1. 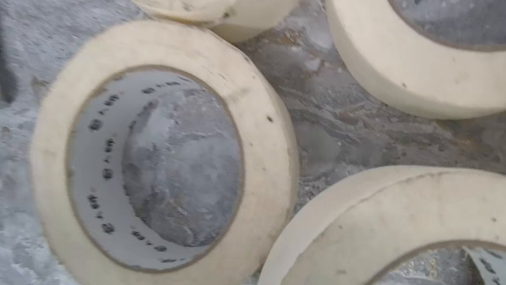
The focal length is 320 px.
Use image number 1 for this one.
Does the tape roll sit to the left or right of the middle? left
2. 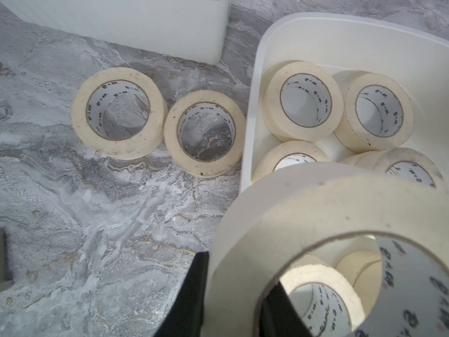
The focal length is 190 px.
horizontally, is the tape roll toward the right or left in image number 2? left
